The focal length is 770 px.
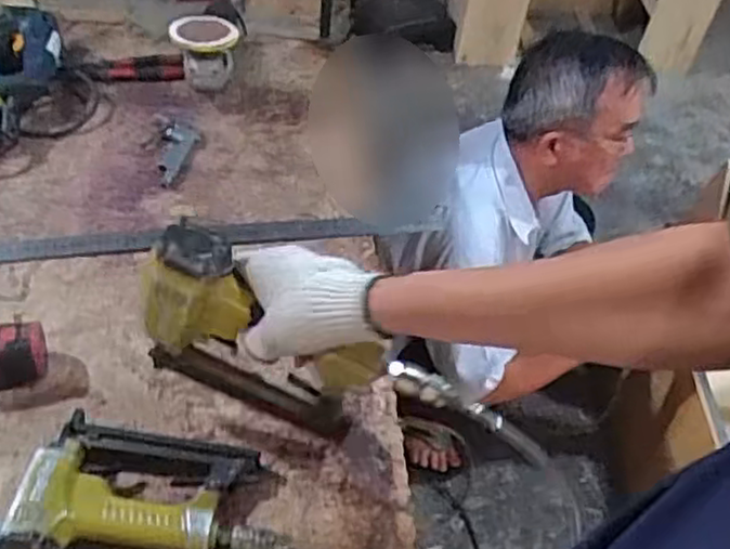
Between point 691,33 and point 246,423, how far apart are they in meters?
2.015

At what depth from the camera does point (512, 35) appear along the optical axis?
2371 millimetres

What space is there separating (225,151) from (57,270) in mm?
276

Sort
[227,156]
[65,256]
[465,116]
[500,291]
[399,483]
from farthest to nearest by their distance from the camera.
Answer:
[465,116], [227,156], [65,256], [399,483], [500,291]

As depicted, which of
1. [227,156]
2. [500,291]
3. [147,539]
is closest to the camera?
[500,291]

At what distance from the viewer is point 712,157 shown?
7.122 feet

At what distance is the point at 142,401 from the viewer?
0.736 metres

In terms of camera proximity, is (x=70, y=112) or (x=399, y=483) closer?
(x=399, y=483)

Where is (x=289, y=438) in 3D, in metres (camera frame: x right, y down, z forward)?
(-0.072, 0.156, 0.724)

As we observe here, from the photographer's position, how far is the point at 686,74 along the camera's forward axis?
90.38 inches

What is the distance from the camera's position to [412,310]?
544 mm

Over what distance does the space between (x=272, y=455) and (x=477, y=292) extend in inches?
11.19

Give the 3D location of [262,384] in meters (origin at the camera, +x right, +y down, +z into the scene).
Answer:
(-0.093, 0.100, 0.689)

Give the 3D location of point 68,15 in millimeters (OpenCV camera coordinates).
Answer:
(-875, -764, 2245)

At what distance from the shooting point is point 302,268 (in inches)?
23.07

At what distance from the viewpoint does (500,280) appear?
1.744 feet

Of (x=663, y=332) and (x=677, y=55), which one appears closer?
(x=663, y=332)

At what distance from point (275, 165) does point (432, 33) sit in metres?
1.529

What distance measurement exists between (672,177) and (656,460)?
855mm

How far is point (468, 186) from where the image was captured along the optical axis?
1.219 metres

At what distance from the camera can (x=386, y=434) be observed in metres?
0.736

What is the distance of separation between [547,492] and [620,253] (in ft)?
3.766

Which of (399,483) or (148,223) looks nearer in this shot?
(399,483)
